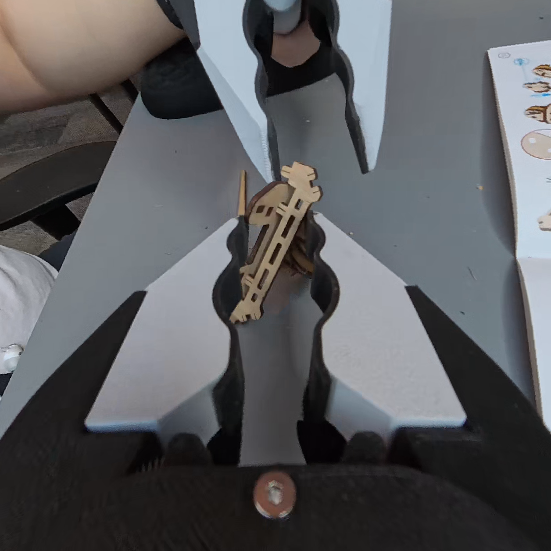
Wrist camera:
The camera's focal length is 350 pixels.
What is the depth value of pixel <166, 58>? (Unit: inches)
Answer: 11.4 inches.
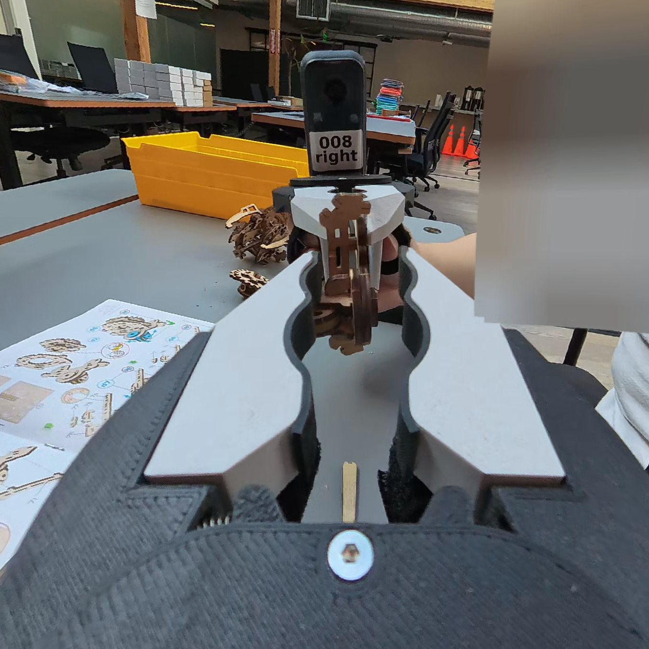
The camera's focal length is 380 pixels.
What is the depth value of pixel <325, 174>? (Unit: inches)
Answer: 11.4 inches.
